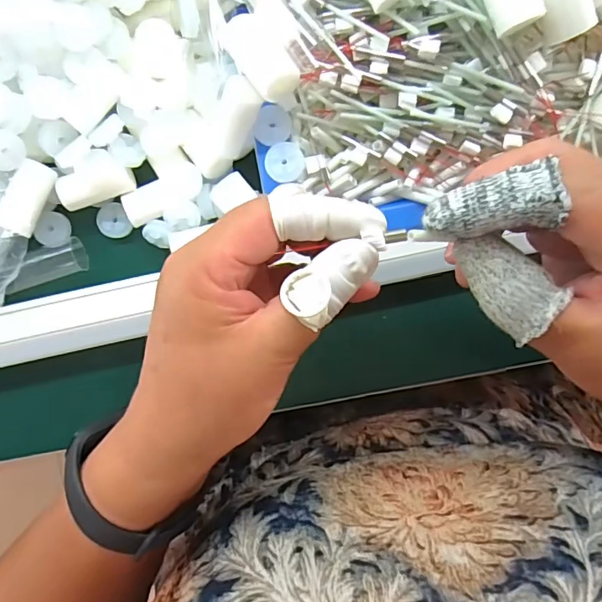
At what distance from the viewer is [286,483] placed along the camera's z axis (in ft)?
0.836

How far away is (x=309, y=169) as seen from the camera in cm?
26.4

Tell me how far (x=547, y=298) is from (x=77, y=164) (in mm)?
237

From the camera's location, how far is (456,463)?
0.826 feet

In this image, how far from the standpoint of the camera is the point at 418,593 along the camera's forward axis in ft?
0.658

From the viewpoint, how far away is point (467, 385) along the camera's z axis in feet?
1.220

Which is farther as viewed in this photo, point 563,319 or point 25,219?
point 25,219

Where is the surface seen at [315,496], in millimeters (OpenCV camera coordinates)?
(7, 93, 241)

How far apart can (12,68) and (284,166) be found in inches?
5.97

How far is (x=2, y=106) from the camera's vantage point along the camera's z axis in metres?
0.250

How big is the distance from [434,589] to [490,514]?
0.140 feet

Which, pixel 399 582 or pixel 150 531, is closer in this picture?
pixel 399 582

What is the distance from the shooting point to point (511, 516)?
0.727ft

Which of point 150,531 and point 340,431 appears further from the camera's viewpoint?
point 340,431

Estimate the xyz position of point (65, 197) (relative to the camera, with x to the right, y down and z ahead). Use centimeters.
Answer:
(-13.3, -5.9, 27.4)

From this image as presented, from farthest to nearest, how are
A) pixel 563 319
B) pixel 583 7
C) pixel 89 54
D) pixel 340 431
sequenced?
1. pixel 340 431
2. pixel 89 54
3. pixel 583 7
4. pixel 563 319

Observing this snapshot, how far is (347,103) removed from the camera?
0.815ft

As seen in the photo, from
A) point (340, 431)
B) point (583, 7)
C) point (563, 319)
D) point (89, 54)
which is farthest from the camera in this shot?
point (340, 431)

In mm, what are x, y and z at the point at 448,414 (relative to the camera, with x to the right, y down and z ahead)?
(95, 73, 327)

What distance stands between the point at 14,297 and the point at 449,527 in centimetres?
26.4

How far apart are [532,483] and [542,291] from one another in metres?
0.102

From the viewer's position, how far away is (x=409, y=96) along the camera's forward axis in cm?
24.2

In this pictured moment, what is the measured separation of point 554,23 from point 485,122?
0.164ft
